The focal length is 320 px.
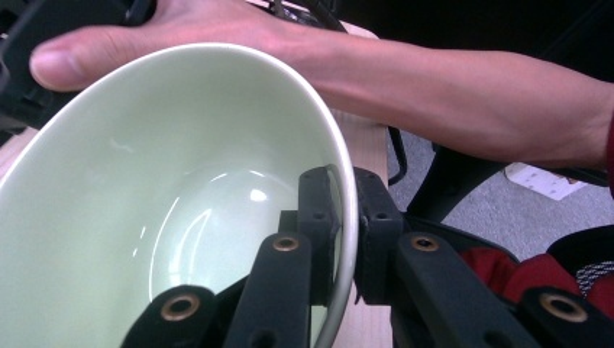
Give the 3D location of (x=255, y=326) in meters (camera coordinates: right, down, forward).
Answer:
(-0.008, 0.024, 0.049)

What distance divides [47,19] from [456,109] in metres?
0.24

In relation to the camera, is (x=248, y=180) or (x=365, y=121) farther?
(x=365, y=121)

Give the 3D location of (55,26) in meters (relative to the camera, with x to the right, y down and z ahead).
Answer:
(-0.097, -0.056, 0.120)

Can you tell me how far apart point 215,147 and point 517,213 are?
1.35m

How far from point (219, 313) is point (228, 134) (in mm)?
116

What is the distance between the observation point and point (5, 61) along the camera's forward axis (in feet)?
0.37

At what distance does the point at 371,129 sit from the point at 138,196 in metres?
0.22

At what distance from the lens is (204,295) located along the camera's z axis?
5.8 centimetres

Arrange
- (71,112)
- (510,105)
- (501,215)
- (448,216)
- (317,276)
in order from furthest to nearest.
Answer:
(501,215)
(448,216)
(510,105)
(71,112)
(317,276)

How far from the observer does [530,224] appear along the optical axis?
118.4 centimetres

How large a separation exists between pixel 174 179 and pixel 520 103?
24.8 centimetres

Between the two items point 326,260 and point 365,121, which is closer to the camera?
point 326,260

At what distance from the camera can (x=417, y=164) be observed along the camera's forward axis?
3.939 ft

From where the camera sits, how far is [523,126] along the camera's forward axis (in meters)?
0.24

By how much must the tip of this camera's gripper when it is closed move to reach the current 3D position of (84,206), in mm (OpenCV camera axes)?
(-97, 6, 9)

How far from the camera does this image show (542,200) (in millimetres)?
1275

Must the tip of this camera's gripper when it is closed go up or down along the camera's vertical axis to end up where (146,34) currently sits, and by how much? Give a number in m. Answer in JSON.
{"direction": "up", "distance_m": 0.071}

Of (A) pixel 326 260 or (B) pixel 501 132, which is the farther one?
(B) pixel 501 132

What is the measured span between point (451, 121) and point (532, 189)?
4.325ft

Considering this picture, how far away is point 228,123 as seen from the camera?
6.13 inches

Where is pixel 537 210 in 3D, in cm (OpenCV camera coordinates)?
(91.2, 14.8, 123.3)

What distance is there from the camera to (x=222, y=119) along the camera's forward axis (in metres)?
0.15

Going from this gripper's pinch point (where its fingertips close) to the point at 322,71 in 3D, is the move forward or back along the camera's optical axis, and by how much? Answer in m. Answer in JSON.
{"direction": "forward", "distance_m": 0.098}

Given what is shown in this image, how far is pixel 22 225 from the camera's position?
3.82 inches

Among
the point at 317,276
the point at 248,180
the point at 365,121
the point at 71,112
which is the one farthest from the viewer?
the point at 365,121

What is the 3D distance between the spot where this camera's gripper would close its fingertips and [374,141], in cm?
20.0
